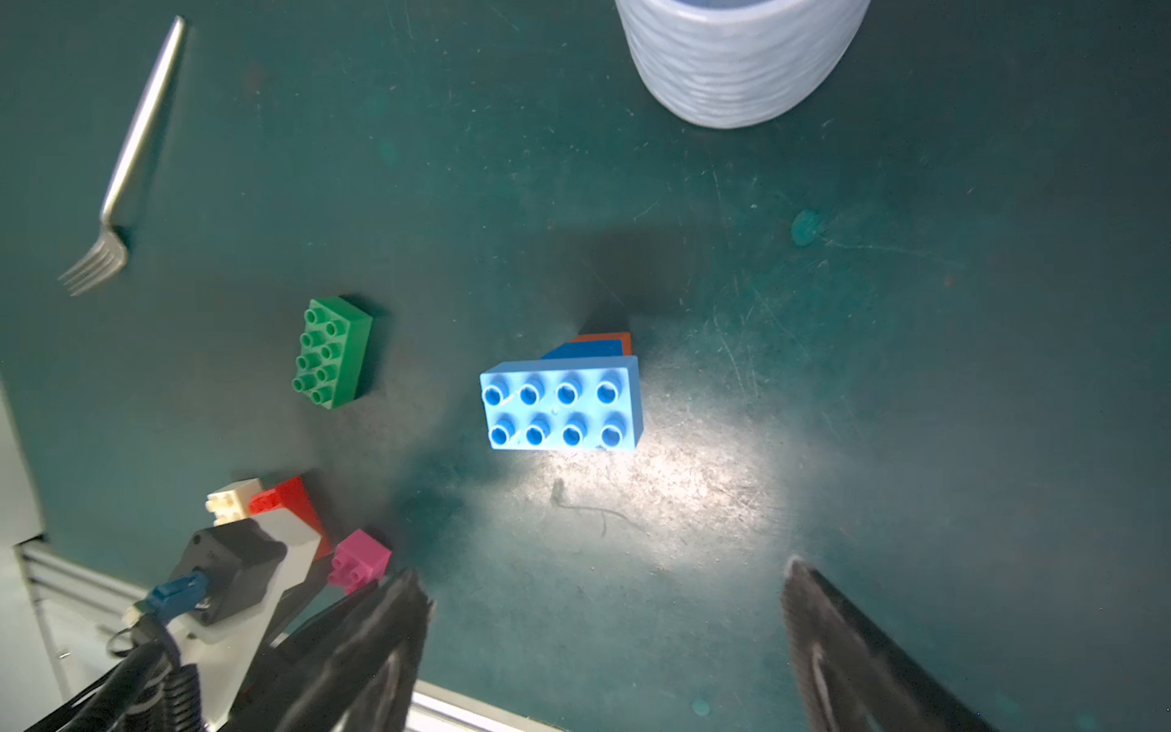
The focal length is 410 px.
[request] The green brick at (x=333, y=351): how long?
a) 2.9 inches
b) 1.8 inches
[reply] a)
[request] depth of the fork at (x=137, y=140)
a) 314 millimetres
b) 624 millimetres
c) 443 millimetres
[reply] a)
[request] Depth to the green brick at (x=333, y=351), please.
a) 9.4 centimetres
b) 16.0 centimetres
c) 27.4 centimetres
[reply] c)
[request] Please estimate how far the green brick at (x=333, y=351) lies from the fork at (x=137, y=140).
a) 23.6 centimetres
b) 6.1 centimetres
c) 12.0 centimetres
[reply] a)
